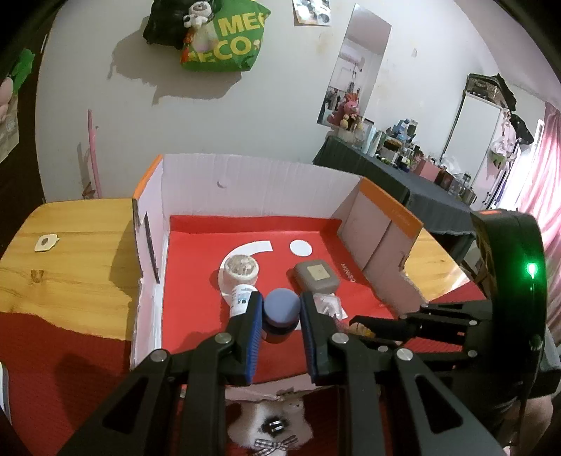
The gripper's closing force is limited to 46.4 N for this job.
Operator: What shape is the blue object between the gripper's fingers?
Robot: It looks round, like a ball.
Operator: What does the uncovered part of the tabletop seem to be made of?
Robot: Light yellowish wood
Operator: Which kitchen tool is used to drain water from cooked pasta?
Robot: A colander
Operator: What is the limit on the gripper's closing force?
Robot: The closing force is limited to 46.4 N.
Operator: Give the depth of pixel 242,349 relative to the camera.
Robot: 0.074 m
Operator: ok so the open cardboard box located at 259,182 and the point located at 281,314, which one is further away from the camera in this shot
Robot: the open cardboard box
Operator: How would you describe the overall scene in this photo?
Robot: A black gripper reaches toward an open box with a red inside, which holds a few small items and sits on a table partly covered with red cloth. Behind it are a pale wall with bags hanging on it, a mirror, and a dark-covered surface crowded with small containers. A pink curtain hangs at the right side.
Operator: For pixel 148,228 and pixel 116,170, whose distance to the camera is larger?
Robot: pixel 116,170
